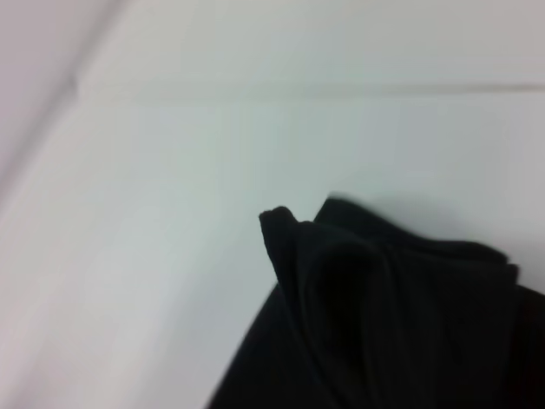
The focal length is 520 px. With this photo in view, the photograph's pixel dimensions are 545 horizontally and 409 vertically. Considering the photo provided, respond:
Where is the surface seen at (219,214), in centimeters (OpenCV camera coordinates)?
(-4.3, 0.9, 42.9)

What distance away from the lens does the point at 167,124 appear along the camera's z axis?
53.5cm

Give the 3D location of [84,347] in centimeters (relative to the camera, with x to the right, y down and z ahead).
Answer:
(-15.4, 11.8, 43.7)

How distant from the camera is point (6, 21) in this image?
0.685 m

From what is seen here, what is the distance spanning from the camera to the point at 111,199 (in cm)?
52.0

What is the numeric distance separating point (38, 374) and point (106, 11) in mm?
510

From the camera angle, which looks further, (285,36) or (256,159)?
(285,36)

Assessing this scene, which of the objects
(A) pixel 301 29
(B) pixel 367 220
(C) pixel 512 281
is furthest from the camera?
(A) pixel 301 29

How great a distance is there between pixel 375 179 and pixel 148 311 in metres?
0.204

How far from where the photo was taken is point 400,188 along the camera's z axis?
355 millimetres

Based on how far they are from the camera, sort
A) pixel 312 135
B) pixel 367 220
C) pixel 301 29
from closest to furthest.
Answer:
pixel 367 220 → pixel 312 135 → pixel 301 29

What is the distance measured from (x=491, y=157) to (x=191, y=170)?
257 millimetres

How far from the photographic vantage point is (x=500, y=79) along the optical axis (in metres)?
0.363

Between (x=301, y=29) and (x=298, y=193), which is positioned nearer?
(x=298, y=193)

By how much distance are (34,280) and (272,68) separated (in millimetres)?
310

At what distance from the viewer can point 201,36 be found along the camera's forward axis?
58.8cm

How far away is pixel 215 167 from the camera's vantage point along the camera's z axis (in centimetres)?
46.3

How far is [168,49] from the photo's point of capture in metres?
0.609

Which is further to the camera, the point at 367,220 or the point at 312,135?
the point at 312,135

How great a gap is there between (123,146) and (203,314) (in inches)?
9.72

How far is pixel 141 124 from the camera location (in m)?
0.560

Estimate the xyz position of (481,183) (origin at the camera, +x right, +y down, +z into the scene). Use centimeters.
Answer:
(13.0, -1.3, 32.8)

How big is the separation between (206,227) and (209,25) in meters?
0.271
